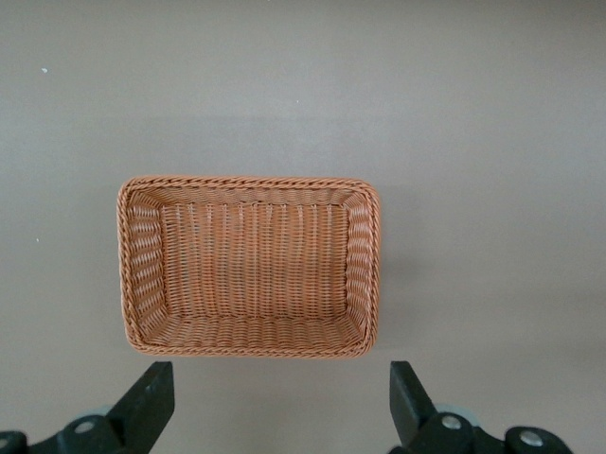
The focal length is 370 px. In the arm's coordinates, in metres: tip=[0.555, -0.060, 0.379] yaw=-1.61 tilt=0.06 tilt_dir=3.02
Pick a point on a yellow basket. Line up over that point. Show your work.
Yellow basket: pixel (240, 265)
Going straight down, the gripper lands at: (300, 237)
Error right in the picture ≈ -0.087 m
Error up in the picture ≈ -0.040 m
Picture right, in the arm's axes = (cos(yaw), sin(yaw)) = (cos(-1.61), sin(-1.61)) = (-0.039, -0.999)
Picture up, in the arm's axes = (-sin(yaw), cos(yaw)) = (0.999, -0.039)
Move = error right * picture right + error up * picture up = -0.087 * (-0.039, -0.999) + (-0.040) * (0.999, -0.039) = (-0.037, 0.088) m
Target = tip + move = (0.555, -0.060) + (-0.037, 0.088) = (0.518, 0.028) m
Length of the move = sqrt((-0.037)^2 + 0.088^2) = 0.095 m
Lined up to begin with (within 0.02 m)? 0.095 >= 0.02, so no
